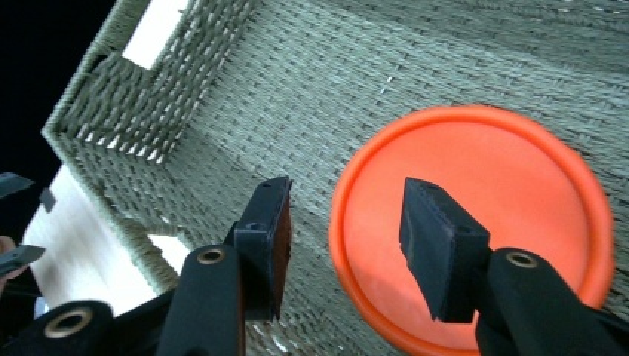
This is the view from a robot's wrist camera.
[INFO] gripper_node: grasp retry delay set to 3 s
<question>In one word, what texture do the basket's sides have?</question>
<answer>Woven</answer>
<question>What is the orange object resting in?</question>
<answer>A greyish-green basket</answer>
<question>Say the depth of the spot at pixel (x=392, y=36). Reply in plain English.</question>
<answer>The picture puts the spot at pixel (x=392, y=36) at a depth of 10.2 inches.</answer>
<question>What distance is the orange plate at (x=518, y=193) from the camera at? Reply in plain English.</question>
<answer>The distance from the camera to the orange plate at (x=518, y=193) is 7.3 inches.</answer>
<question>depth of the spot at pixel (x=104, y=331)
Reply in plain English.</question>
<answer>The estimated depth of the spot at pixel (x=104, y=331) from the camera is 2.1 inches.</answer>
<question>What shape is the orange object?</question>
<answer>The orange object is round, like a disc with a raised rim.</answer>
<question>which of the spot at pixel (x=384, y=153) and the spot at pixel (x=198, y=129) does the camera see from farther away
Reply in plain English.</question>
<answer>Of the spot at pixel (x=384, y=153) and the spot at pixel (x=198, y=129), the one farther from the camera is the spot at pixel (x=198, y=129).</answer>
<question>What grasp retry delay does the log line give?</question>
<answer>The log line gives a grasp retry delay of 3 s.</answer>
